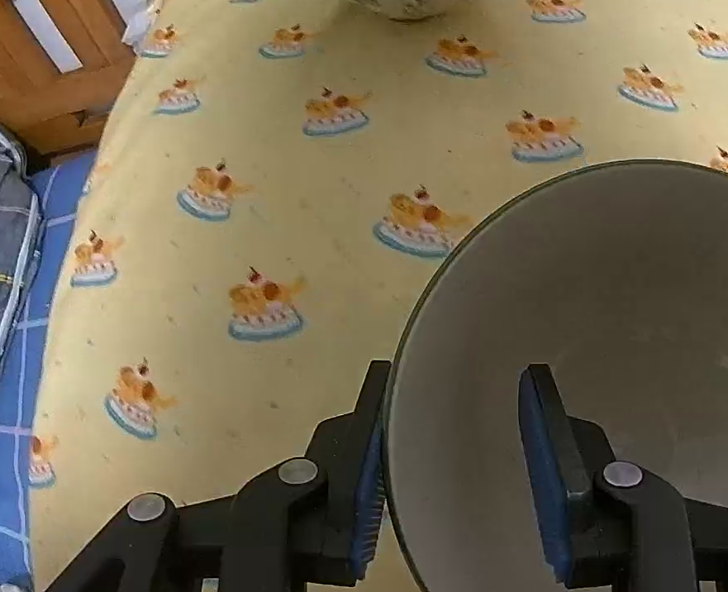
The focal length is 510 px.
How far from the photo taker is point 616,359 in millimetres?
125

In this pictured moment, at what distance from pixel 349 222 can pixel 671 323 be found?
160 millimetres

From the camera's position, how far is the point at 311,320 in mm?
229

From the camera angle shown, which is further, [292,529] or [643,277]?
[643,277]

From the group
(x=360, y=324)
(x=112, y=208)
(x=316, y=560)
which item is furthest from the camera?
(x=112, y=208)

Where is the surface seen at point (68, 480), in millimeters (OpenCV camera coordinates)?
(-156, 97, 219)

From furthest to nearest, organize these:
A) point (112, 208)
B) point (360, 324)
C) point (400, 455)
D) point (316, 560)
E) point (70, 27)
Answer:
point (70, 27), point (112, 208), point (360, 324), point (400, 455), point (316, 560)

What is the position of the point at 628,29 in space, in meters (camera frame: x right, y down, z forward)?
(0.166, -0.172, 0.262)

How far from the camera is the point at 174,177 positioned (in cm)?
27.3

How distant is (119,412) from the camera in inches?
8.99

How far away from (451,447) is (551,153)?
0.18m

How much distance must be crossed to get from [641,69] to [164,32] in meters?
0.34

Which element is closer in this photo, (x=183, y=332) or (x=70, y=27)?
(x=183, y=332)

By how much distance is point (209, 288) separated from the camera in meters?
0.24

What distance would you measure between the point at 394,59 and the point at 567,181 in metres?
0.21

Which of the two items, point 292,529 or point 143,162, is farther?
point 143,162

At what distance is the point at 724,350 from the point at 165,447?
225 mm

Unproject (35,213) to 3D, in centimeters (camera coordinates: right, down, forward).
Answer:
(-51.9, -10.8, 66.4)

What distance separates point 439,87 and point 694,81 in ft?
0.52

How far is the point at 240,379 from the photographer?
8.83 inches

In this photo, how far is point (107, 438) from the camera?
22.4 centimetres

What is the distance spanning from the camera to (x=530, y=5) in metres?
0.28

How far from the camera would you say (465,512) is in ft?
0.33
